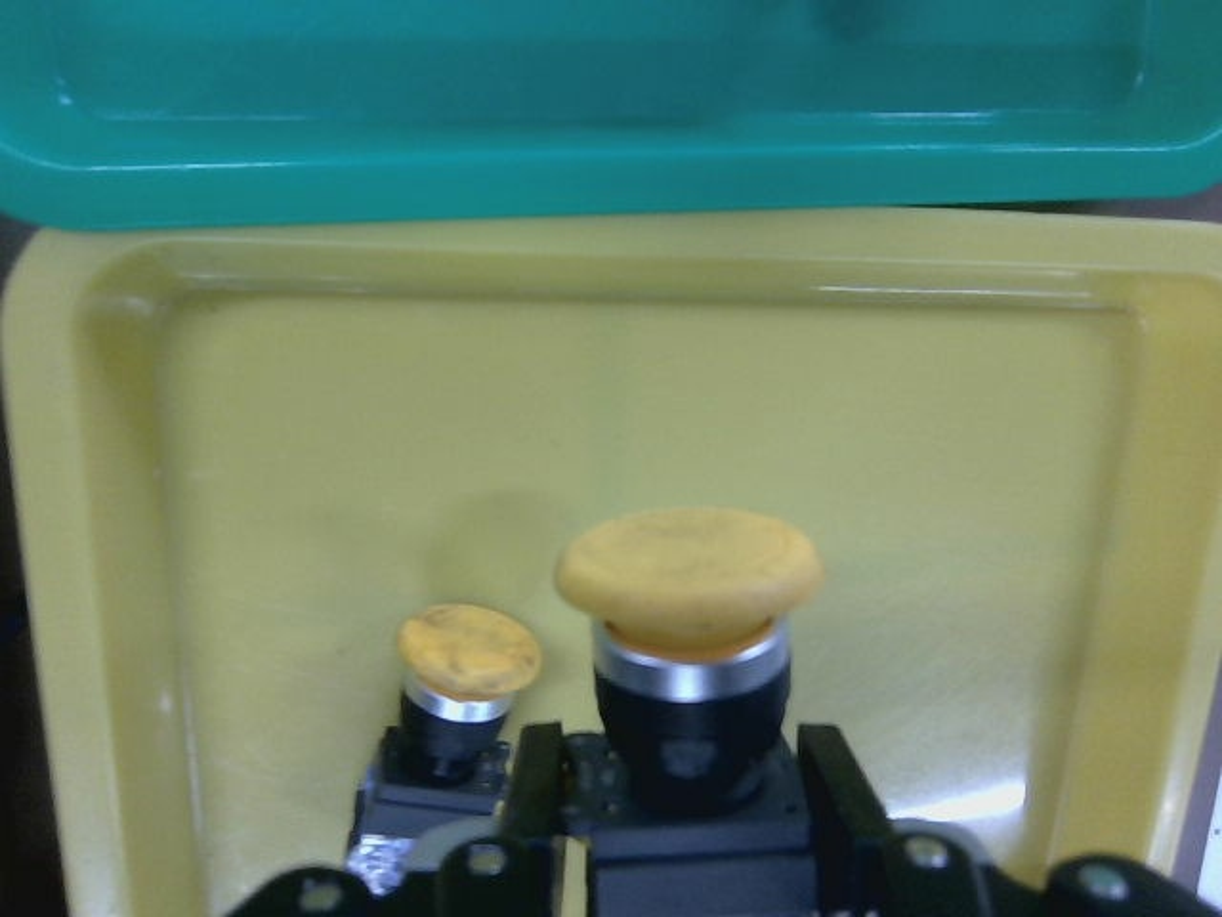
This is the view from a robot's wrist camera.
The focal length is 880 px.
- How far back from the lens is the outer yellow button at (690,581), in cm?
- 13.5 cm
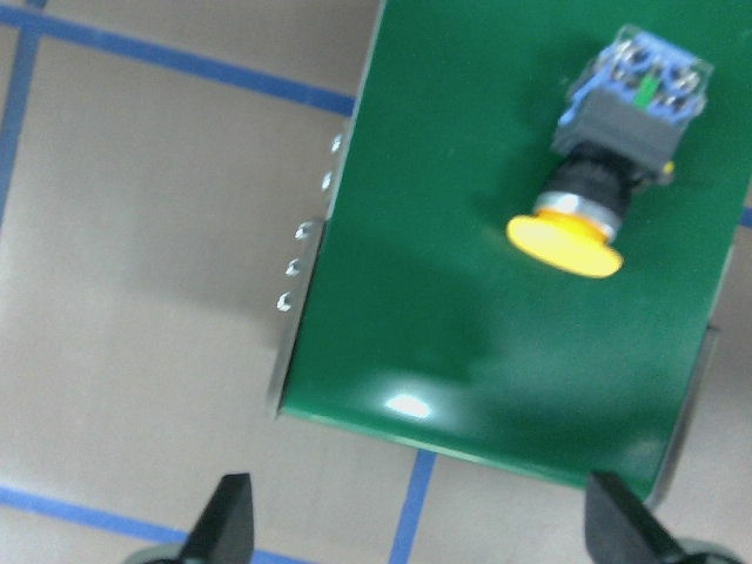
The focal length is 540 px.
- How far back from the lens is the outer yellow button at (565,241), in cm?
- 20.4 cm
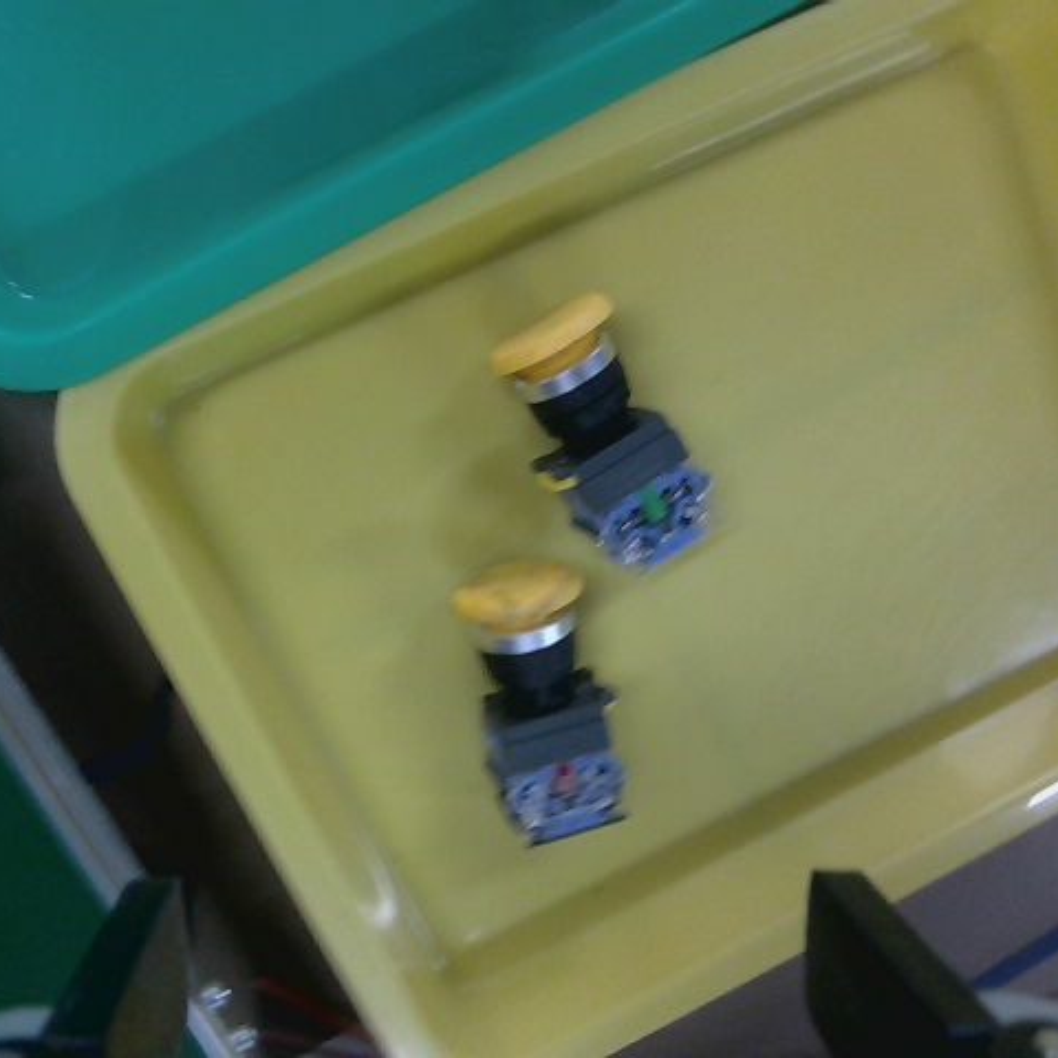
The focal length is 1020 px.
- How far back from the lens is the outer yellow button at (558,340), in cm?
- 27.9 cm
